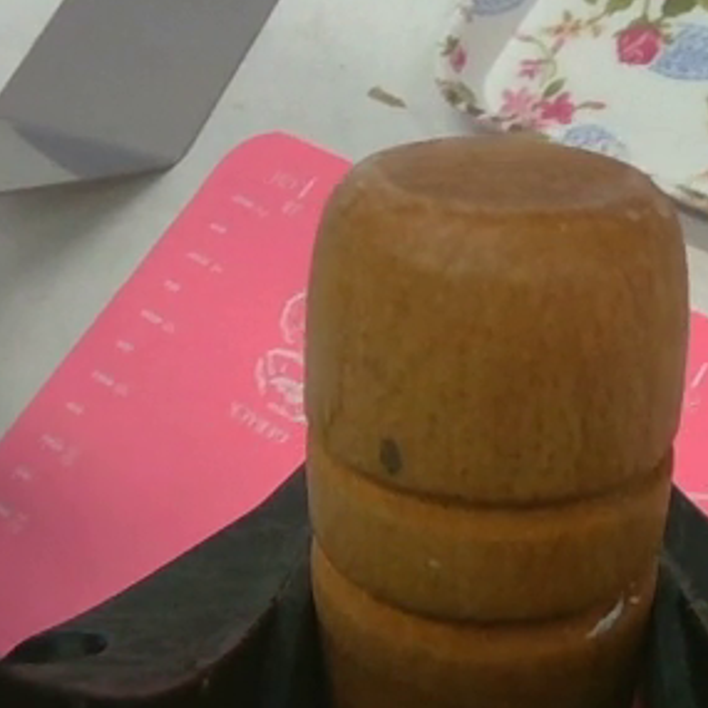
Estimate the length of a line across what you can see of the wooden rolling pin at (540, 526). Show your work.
True size: about 2.7 cm
Opposite edges: (314, 526), (662, 526)
Apparent size = 662 - 314 = 348 px
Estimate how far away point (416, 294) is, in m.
0.074
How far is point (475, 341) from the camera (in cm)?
7.3
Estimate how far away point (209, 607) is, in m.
0.083
